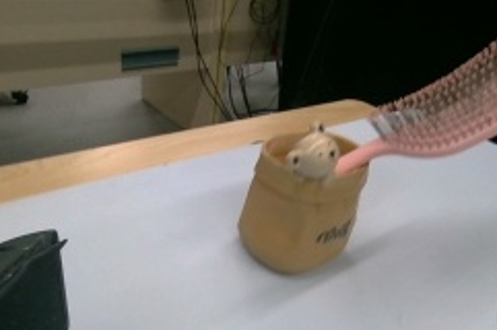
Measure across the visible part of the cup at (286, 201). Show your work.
Physical span ≈ 7.5 cm
Endpoints: (248, 190), (352, 221)
Span in pixels = √((352 - 248)² + (221 - 190)²) = 109 px
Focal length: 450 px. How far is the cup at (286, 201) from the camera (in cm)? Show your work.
Depth = focal length × physical span / span in pixels = 450 × 7.5 / 109 = 31.0 cm
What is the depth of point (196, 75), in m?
1.72
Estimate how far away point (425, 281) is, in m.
0.33
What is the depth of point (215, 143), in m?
0.52
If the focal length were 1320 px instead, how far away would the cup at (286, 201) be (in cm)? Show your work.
Depth = focal length × physical span / span in pixels = 1320 × 7.5 / 109 = 90.8 cm
